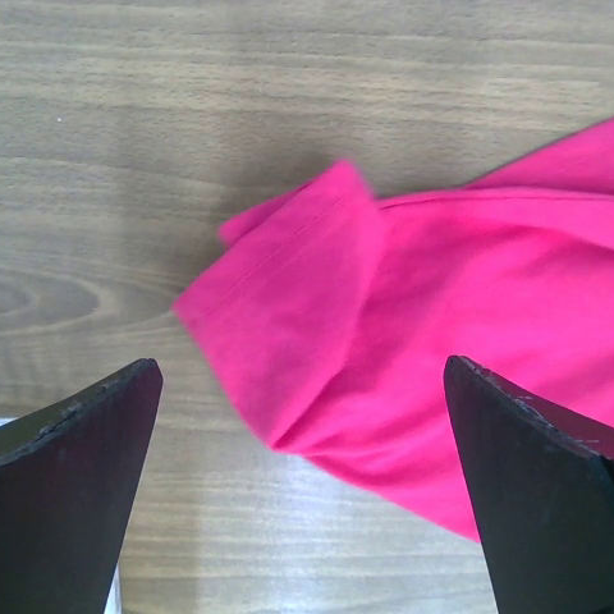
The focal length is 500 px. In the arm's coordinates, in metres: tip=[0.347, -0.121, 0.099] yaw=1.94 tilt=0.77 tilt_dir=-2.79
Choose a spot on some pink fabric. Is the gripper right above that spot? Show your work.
Pink fabric: at (559, 271)
Where the gripper would land: (298, 324)
Offset right in the picture: about 0.119 m
Offset up in the picture: about 0.023 m
Picture right, in the arm's axes = (cos(yaw), sin(yaw)) = (cos(1.94), sin(1.94)) = (-0.361, 0.933)
Picture up, in the arm's axes = (-sin(yaw), cos(yaw)) = (-0.933, -0.361)
Move = offset right * picture right + offset up * picture up = 0.119 * (-0.361, 0.933) + 0.023 * (-0.933, -0.361) = (-0.064, 0.103) m
Goal = tip + move = (0.347, -0.121) + (-0.064, 0.103) = (0.283, -0.018) m
Length of the move = sqrt((-0.064)^2 + 0.103^2) = 0.121 m
Lined up (within 0.02 m)? 0.121 >= 0.02, so no
